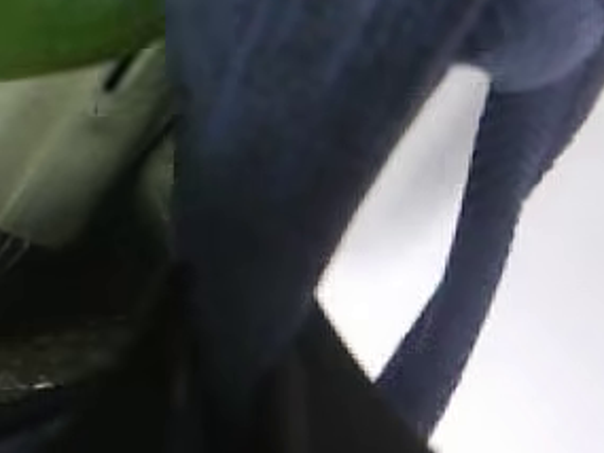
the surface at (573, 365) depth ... 303 millimetres.
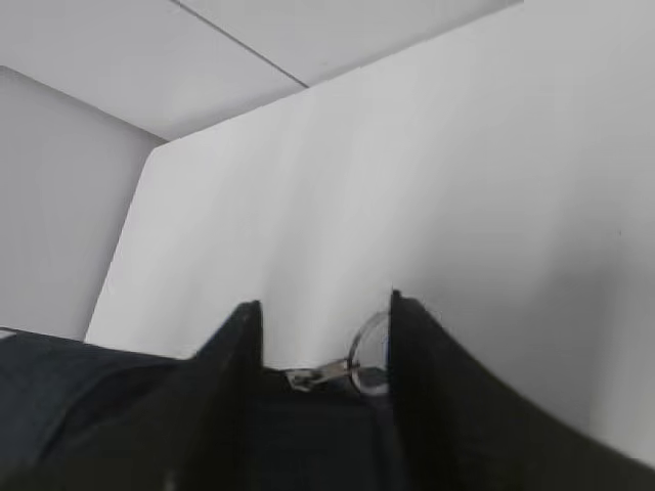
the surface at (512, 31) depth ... 279 millimetres.
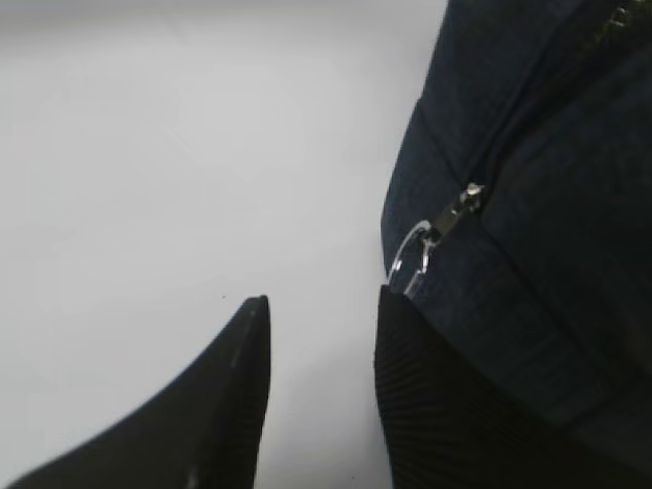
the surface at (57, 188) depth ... 248 millimetres.
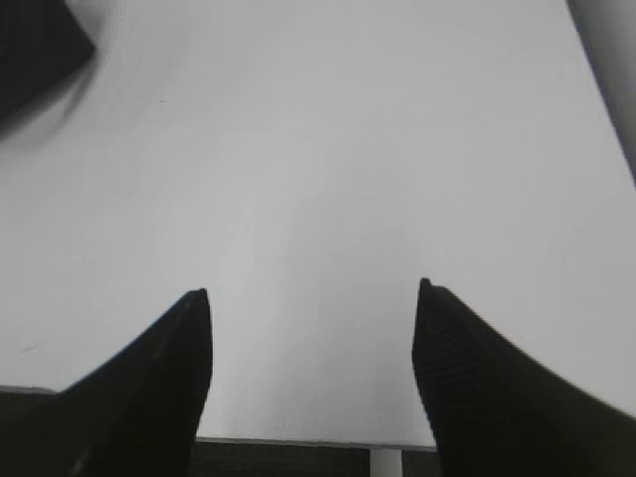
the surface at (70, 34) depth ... 476 millimetres.
